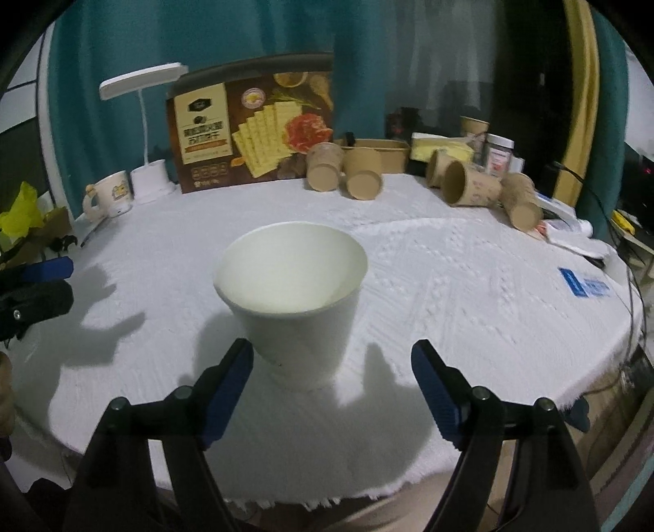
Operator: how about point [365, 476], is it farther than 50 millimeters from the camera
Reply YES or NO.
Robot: YES
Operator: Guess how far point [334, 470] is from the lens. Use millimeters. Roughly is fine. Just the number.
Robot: 109
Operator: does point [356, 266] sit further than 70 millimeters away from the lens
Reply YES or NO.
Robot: YES
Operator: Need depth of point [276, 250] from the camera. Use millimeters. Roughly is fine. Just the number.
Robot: 141
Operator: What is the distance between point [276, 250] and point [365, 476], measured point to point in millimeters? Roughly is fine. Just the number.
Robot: 140
